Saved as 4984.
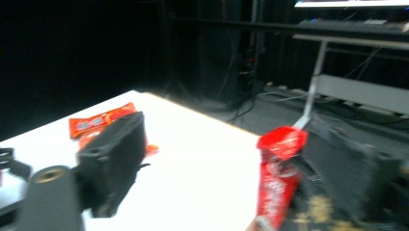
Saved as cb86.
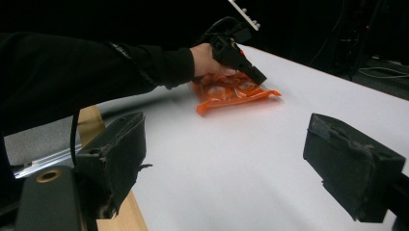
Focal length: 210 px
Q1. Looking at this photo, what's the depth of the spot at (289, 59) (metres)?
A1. Somewhere near 1.52 m.

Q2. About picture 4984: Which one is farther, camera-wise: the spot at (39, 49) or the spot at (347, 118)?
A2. Probably the spot at (347, 118).

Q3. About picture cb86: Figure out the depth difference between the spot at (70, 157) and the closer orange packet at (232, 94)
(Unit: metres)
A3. The spot at (70, 157) is farther by 0.85 m.

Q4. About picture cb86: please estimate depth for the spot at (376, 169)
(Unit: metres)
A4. 0.06 m from the camera.

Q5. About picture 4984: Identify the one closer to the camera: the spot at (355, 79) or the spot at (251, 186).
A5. Going with the spot at (251, 186).

